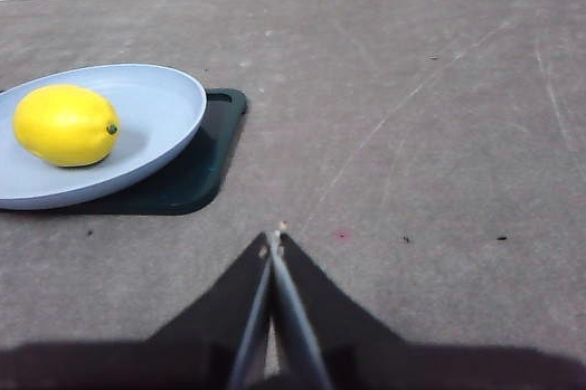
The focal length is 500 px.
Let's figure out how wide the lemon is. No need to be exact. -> I'd say 7 cm.
